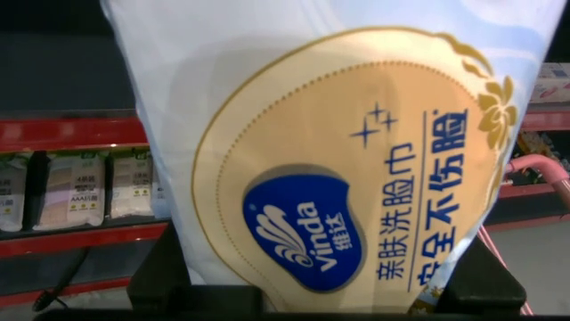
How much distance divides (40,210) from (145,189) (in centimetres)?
21.2

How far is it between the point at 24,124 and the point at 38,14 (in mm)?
172

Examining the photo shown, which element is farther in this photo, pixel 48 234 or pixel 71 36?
pixel 48 234

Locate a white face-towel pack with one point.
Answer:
(329,152)

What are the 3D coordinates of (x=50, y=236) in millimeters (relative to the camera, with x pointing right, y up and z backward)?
(-499, -165, -617)

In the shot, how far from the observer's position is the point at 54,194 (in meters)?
0.629

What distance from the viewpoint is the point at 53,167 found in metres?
0.651

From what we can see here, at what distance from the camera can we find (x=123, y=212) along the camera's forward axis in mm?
646

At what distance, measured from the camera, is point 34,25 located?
1.250 feet

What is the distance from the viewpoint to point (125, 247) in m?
0.925

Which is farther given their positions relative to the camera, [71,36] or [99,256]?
[99,256]

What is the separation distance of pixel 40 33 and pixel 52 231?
0.439 m

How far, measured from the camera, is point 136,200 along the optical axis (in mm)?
652

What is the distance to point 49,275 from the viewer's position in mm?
854

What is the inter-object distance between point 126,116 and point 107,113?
2.2 cm

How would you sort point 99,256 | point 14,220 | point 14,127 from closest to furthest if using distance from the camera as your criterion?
point 14,127 < point 14,220 < point 99,256

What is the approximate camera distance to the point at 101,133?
1.145 ft

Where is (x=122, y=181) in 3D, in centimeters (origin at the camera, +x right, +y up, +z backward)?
(-37.2, -5.1, -66.9)
